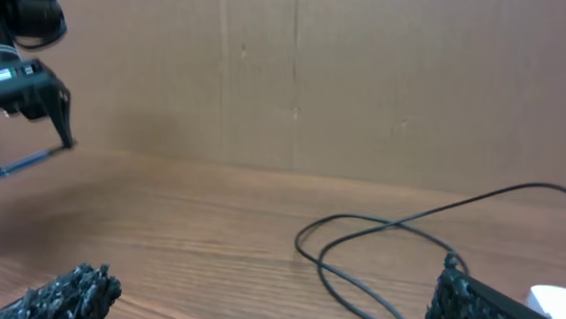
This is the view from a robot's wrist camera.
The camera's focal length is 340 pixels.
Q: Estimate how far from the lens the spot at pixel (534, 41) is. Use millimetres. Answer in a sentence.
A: Judging by eye, the spot at pixel (534, 41) is 496 millimetres from the camera.
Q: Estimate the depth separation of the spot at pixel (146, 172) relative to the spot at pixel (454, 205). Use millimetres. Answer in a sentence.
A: Subtracting the depth of the spot at pixel (454, 205) from that of the spot at pixel (146, 172) gives 110 millimetres.
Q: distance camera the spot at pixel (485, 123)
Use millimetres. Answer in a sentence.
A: The camera is separated from the spot at pixel (485, 123) by 550 millimetres.
